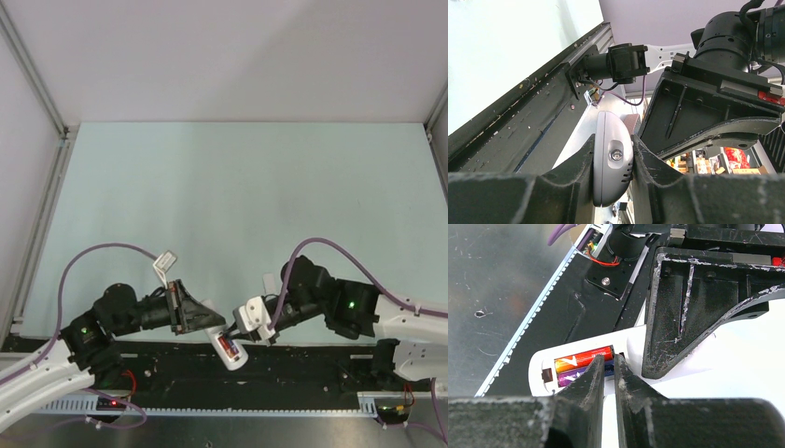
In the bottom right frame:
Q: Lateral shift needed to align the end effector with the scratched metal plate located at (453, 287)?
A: left: 9.0 inches
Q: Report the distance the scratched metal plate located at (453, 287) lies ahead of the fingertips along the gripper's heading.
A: approx. 6.8 inches
